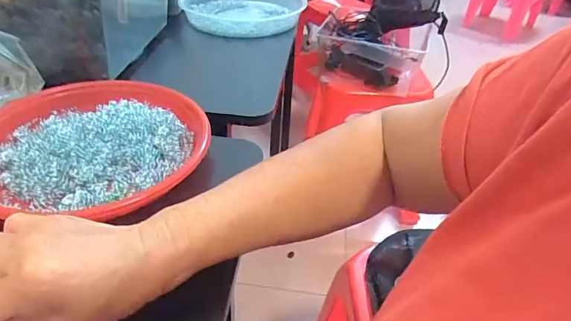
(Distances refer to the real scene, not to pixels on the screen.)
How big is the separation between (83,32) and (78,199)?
0.28m

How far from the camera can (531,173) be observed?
0.21 m

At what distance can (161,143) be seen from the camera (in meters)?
0.44

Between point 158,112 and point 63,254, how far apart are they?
0.24m

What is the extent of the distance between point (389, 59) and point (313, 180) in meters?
0.99

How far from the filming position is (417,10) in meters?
1.24

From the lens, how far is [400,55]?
1213mm

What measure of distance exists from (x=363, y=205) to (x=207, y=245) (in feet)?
0.44

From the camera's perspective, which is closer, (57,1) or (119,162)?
(119,162)

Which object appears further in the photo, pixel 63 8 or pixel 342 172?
pixel 63 8

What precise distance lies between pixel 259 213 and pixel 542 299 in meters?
0.18

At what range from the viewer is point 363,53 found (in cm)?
122.8

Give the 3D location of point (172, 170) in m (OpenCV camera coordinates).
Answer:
(-0.114, 0.010, 0.426)

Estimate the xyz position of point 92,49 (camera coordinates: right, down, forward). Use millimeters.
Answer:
(-249, -143, 537)

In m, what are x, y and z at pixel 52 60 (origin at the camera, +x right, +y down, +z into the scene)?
(-0.310, -0.133, 0.552)

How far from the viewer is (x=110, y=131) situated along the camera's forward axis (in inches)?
16.94

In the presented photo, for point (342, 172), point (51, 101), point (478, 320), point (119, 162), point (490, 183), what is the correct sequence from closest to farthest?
point (478, 320)
point (490, 183)
point (342, 172)
point (119, 162)
point (51, 101)

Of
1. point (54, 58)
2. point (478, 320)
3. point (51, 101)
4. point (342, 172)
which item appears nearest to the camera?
point (478, 320)

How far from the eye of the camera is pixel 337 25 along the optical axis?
1285mm

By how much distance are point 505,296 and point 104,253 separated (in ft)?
0.74

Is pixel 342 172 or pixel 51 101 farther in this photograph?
pixel 51 101

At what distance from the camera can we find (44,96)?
0.49 meters

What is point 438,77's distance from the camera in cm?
131.1
